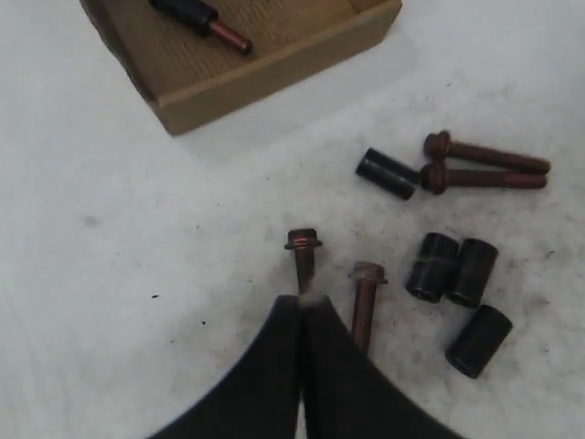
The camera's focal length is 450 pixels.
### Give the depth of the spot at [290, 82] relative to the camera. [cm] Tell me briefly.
From where the picture was taken, the spot at [290, 82] is about 21.0 centimetres away.

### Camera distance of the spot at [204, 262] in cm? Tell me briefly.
The depth of the spot at [204, 262] is 19.2 centimetres.

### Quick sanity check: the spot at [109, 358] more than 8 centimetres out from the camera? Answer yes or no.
Yes.

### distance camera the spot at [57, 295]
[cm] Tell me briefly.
The depth of the spot at [57, 295] is 18.5 centimetres.

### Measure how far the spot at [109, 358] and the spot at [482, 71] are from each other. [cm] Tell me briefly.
The estimated distance from the spot at [482, 71] to the spot at [109, 358] is 21.2 centimetres.

